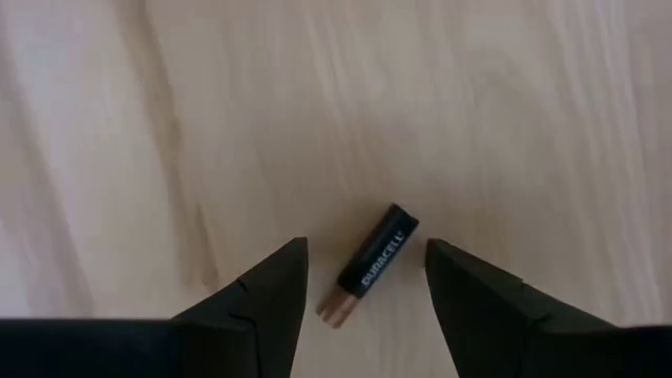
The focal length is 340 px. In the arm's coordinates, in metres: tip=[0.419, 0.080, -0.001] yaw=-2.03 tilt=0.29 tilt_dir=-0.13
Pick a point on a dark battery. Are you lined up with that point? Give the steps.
Dark battery: at (370, 266)
Going straight down, the gripper lands at: (371, 250)
Gap right in the picture ~ 0.000 m
Gap up in the picture ~ -0.004 m
Picture right, in the arm's axes = (cos(yaw), sin(yaw)) = (cos(-2.03), sin(-2.03)) = (-0.443, -0.896)
Picture up, in the arm's axes = (-sin(yaw), cos(yaw)) = (0.896, -0.443)
Move = gap right * picture right + gap up * picture up = 0.000 * (-0.443, -0.896) + (-0.004) * (0.896, -0.443) = (-0.004, 0.002) m
Goal = tip + move = (0.419, 0.080) + (-0.004, 0.002) = (0.415, 0.082) m
Distance to move = sqrt((-0.004)**2 + 0.002**2) = 0.004 m
Lined up (within 0.02 m)? 0.004 < 0.02, so yes
